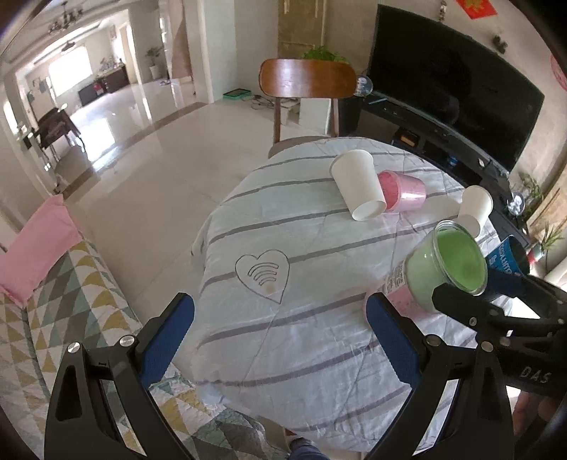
Input: Tell me the distance between the point at x=228, y=153 and the point at x=424, y=110. (Unit: inches) Return JSON.
Output: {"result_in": 63.4}
Input: what's the real distance the point at x=336, y=294 to the point at x=289, y=189
(Unit: inches) Return JSON.
Output: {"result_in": 6.8}
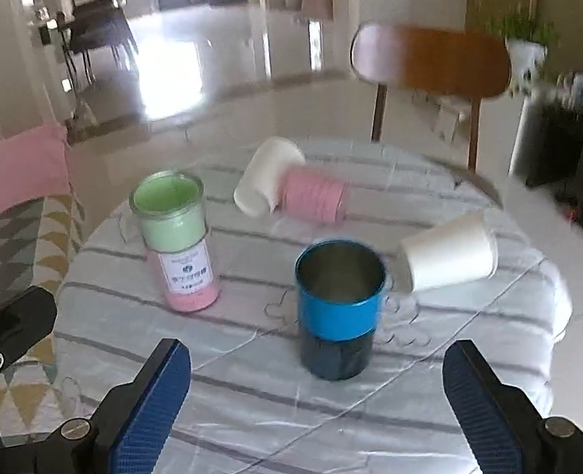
Input: Tell me the distance between the point at x=272, y=468 and the point at x=266, y=378. (Unit: inches) Return JSON.
Output: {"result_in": 3.3}
Input: what's the real distance the point at x=561, y=183 to the point at x=211, y=129
(Unit: inches) Return JSON.
Output: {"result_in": 78.1}
